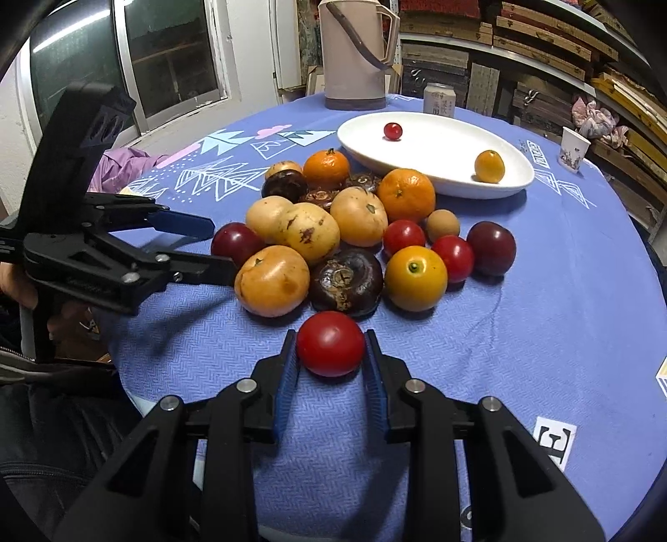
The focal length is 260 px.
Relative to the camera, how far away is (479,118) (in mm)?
492

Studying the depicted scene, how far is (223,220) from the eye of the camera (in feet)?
0.750

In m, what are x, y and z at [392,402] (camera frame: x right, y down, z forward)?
(0.019, 0.038, 0.068)

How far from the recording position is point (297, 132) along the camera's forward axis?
40.0cm

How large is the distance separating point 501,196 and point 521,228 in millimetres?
38

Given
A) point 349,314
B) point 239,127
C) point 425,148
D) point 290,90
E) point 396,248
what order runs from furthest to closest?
1. point 290,90
2. point 239,127
3. point 425,148
4. point 396,248
5. point 349,314

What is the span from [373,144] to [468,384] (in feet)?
1.025

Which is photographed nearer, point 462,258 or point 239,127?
point 462,258

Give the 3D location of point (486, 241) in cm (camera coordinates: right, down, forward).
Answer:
(10.4, -2.2, 14.6)

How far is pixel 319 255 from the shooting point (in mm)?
152

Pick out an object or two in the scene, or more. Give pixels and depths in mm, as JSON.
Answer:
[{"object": "red tomato", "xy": [330, 350], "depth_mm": 100}]

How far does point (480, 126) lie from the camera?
1.443ft

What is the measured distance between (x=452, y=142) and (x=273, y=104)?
1484 mm

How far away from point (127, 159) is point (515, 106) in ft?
5.879

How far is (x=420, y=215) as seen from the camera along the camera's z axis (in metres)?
0.183

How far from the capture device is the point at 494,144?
290mm

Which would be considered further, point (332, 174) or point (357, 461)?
point (332, 174)

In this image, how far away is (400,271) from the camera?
0.132 meters
